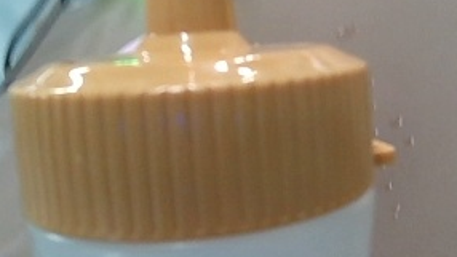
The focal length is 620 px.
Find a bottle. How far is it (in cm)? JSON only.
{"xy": [197, 163], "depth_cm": 7.8}
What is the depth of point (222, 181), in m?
0.08
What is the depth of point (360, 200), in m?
0.10
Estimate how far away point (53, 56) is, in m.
0.93
